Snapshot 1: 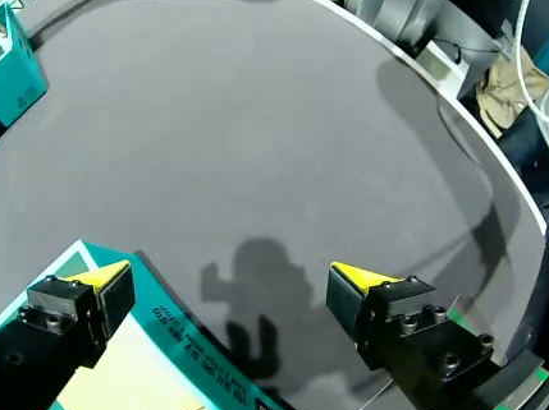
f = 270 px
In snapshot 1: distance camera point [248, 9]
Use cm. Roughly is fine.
47 cm

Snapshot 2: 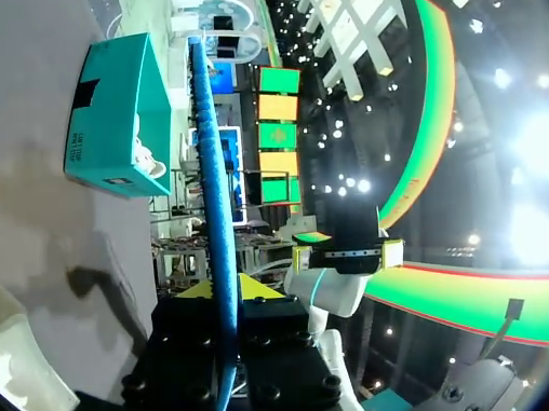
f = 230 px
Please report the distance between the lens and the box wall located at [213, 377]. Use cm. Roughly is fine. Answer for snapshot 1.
22 cm

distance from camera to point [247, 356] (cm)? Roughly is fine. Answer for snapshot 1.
31 cm

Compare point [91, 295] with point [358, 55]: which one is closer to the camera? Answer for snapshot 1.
point [91, 295]

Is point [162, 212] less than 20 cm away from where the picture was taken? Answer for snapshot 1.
no

